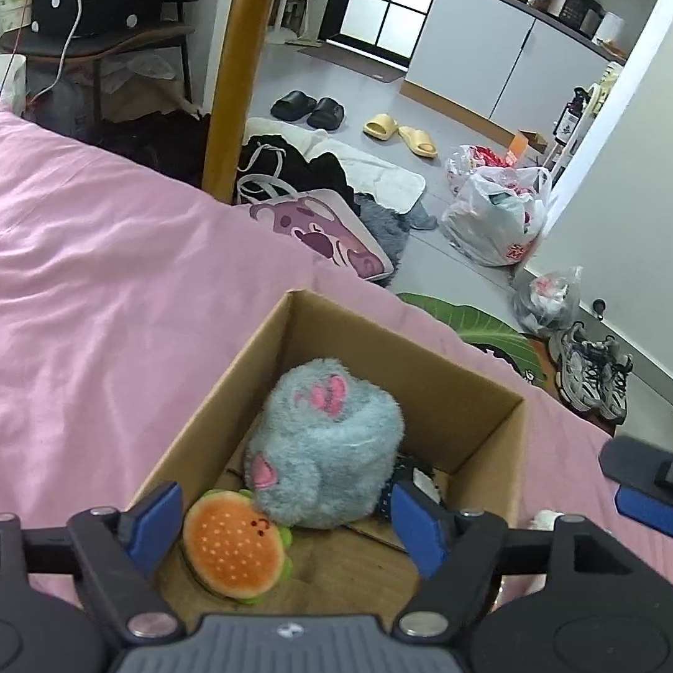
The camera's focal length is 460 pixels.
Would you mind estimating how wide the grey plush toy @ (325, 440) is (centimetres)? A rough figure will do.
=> About 8 centimetres.
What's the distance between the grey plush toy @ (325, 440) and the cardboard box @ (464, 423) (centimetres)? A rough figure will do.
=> approx 10 centimetres
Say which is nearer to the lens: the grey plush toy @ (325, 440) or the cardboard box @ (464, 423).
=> That's the grey plush toy.
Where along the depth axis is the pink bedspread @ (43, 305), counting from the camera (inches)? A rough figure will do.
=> That's 13 inches.
